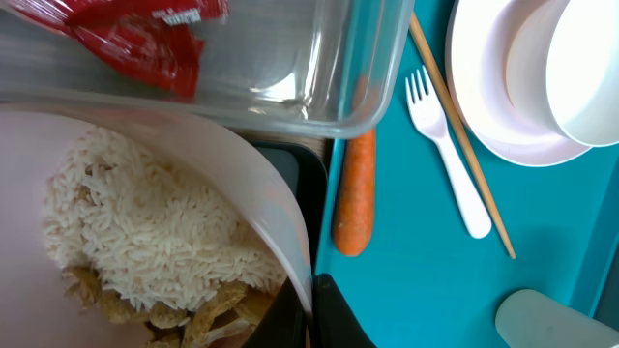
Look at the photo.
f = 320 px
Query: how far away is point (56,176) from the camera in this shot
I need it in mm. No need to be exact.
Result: 120
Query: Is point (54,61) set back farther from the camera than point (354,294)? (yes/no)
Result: No.
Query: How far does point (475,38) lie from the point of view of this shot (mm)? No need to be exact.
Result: 232
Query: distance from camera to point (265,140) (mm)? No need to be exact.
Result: 216
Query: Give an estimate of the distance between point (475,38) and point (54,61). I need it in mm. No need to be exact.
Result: 270
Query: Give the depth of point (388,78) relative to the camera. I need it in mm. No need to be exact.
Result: 219
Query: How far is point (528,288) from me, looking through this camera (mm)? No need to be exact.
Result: 309
